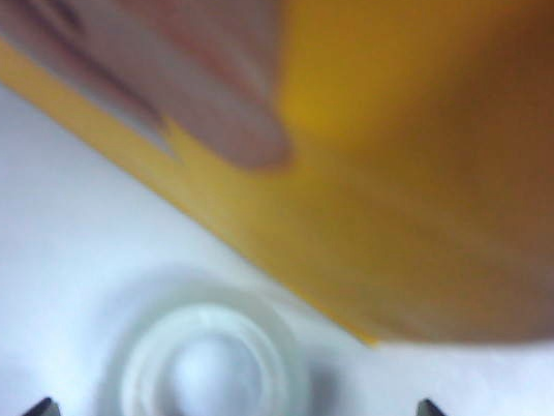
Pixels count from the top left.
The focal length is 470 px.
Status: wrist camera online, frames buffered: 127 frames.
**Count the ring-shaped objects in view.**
There is one ring-shaped object.

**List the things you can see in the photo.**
There is a large yellow-orange item, part of a person's hand, a pale ring that looks like a roll of tape, and two dark tips at the bottom edge.

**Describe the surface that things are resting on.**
It is a plain, smooth, whitish surface.

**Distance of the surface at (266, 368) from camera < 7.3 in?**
Yes.

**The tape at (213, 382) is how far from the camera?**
About 4.8 in.

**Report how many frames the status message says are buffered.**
127 frames

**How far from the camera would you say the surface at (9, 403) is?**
About 4.6 in.

